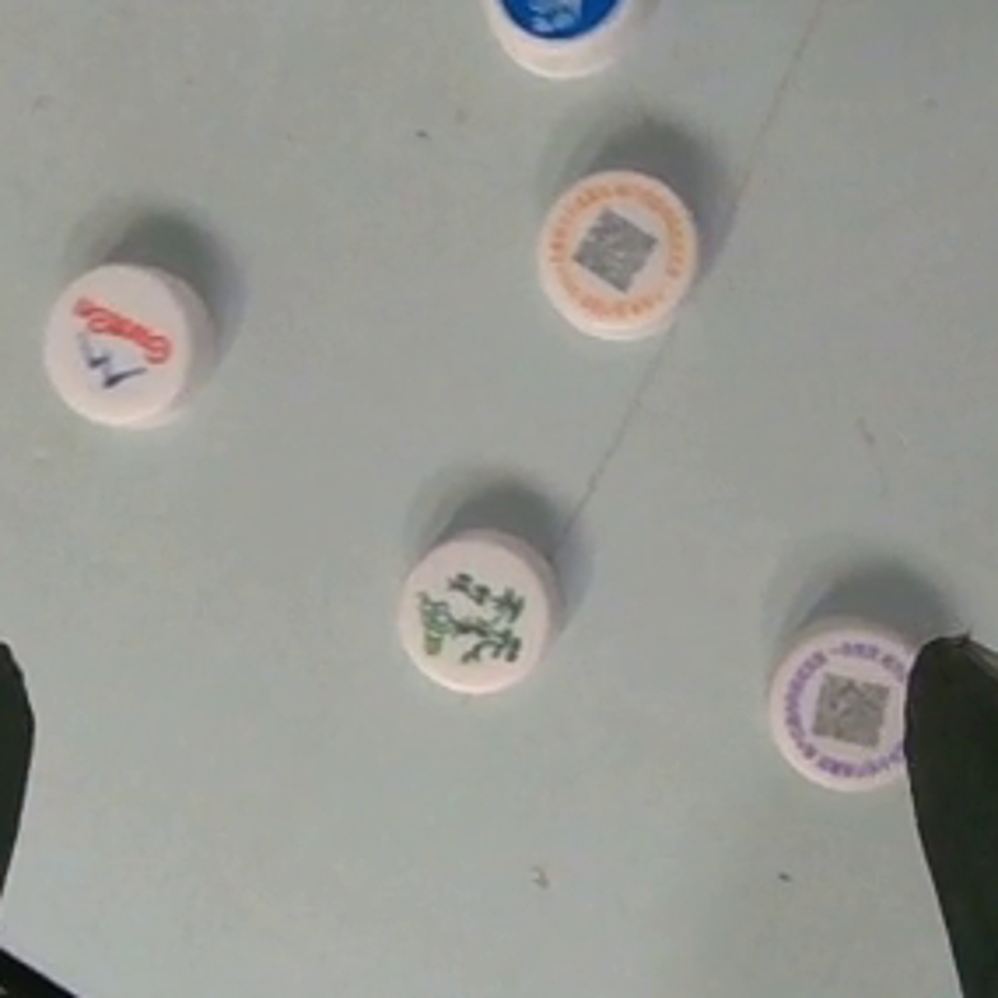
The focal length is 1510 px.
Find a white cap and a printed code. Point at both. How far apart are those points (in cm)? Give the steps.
White cap: at (131, 337), depth ~ 28.8 cm
Printed code: at (852, 698), depth ~ 26.4 cm
Difference in the image plane ~ 14.7 cm
Depth difference = 28.8 - 26.4 = 2.4 cm
Straight-line distance = sqrt(difference in the image plane**2 + depth difference**2) = sqrt(14.7**2 + 2.4**2) = 14.9 cm
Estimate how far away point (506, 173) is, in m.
0.286
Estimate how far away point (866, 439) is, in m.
0.274
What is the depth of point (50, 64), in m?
0.304
